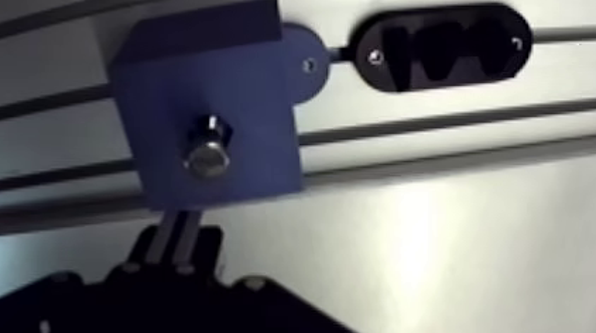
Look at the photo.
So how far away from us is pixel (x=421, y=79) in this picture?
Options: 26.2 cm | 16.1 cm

26.2 cm

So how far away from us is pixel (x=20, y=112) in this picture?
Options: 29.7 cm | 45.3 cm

29.7 cm

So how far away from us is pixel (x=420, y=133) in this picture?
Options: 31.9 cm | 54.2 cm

31.9 cm

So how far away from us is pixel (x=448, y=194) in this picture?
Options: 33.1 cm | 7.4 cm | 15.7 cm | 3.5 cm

33.1 cm

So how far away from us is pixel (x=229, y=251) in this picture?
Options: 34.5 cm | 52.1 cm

34.5 cm

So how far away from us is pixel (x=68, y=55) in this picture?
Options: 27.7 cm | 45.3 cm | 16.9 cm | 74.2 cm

27.7 cm

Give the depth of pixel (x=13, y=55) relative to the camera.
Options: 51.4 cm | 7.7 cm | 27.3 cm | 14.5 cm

27.3 cm

